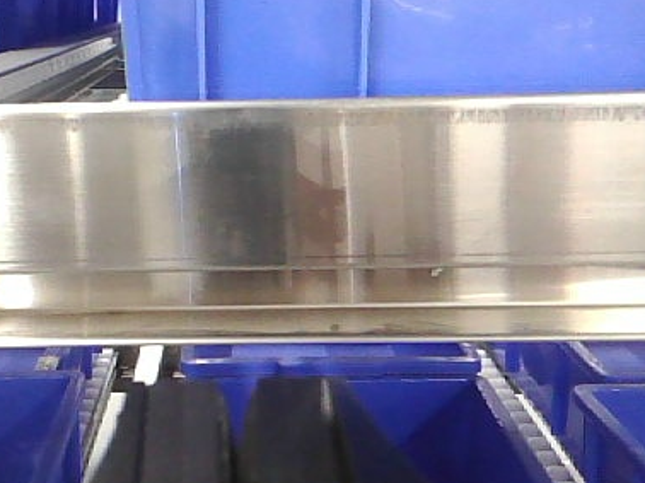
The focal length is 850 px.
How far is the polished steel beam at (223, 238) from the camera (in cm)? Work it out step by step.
True span ≈ 9.6 cm
Endpoints: (222, 103), (224, 338)
Span in the image = √((224 − 222)² + (338 − 103)²) = 235 px
Depth = focal length × true span ÷ span in the image = 850 × 9.6 ÷ 235 = 34.7 cm
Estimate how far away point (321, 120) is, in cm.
32.3
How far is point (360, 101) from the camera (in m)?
0.324
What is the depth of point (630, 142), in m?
0.322
